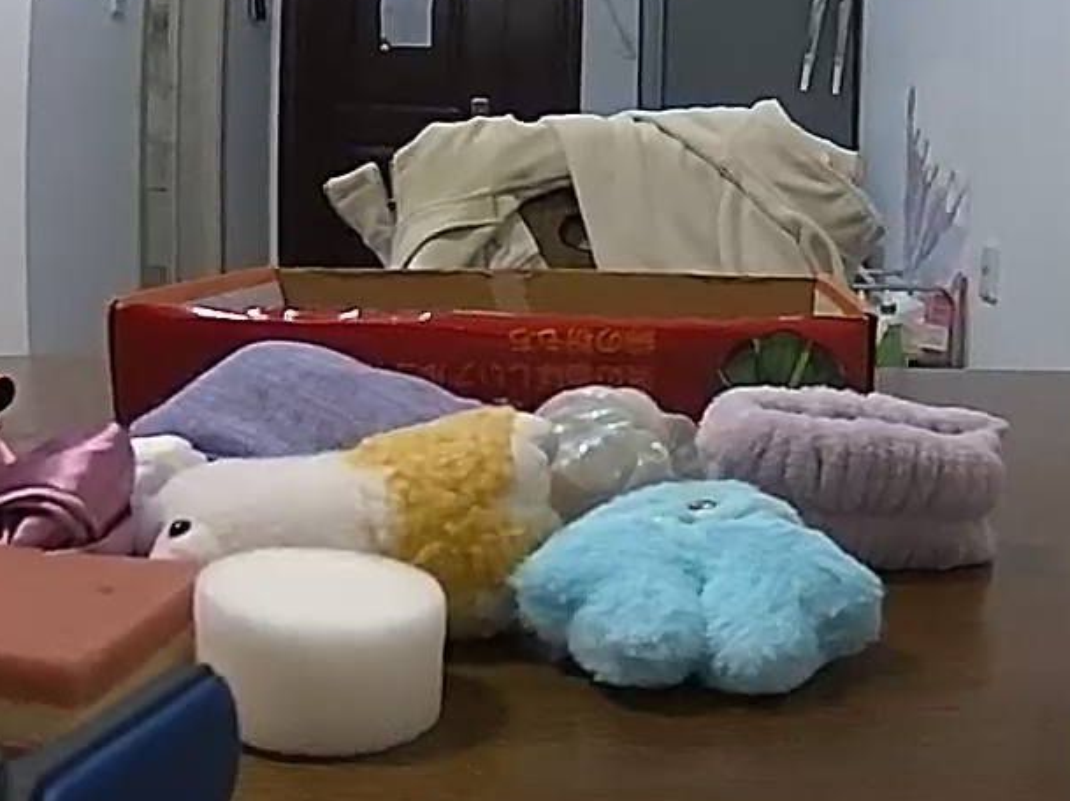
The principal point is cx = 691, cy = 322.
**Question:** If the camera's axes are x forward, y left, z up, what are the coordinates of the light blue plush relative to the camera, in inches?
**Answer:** [12.7, -0.1, -2.1]

